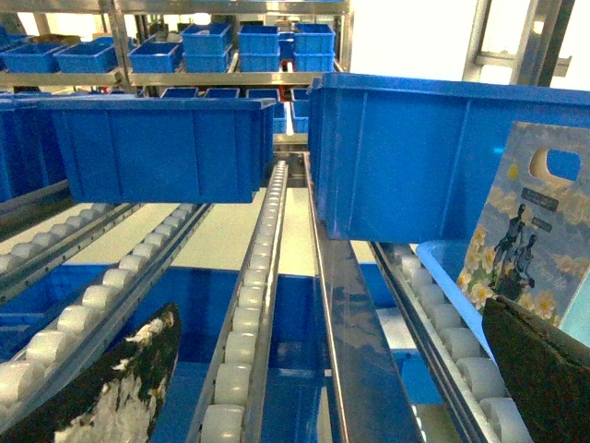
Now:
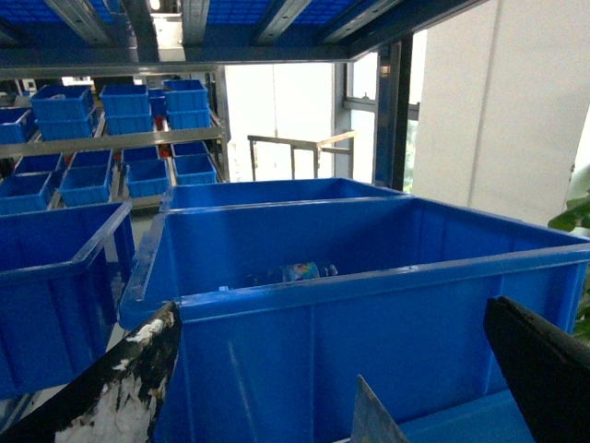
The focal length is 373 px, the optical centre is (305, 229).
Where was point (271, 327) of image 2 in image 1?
[431, 112]
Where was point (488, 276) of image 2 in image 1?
out of view
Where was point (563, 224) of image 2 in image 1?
out of view
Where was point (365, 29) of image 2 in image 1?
out of view
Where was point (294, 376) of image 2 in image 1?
[439, 163]
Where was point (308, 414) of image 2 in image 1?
[442, 204]
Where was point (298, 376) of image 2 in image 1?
[442, 164]
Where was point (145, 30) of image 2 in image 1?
out of view
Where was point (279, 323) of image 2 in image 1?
[438, 110]
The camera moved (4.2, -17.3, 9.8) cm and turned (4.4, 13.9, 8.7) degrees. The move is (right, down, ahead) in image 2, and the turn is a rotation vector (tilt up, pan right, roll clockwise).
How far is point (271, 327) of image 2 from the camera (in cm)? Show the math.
In image 1: (431, 112)
Lens distortion: small
With the camera's turn undone = (431, 112) rotated by (-4.4, -13.9, -8.7) degrees = (319, 137)
Parallax in y = 137 - 327 = -190 px
Pixels from centre = 137 - 229 = -92 px
Depth = (focal length × move down - pixels from centre × move ahead) / parallax = (373 × (-17.3) - (-92) × 9.8) / (-190) = (-6452.9 - (-901.6)) / (-190) = -5551.3 / (-190) = 29.2 cm
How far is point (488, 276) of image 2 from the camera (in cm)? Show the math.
In image 1: out of view, so can't triangulate
Estimated depth ≈ 35.1 cm
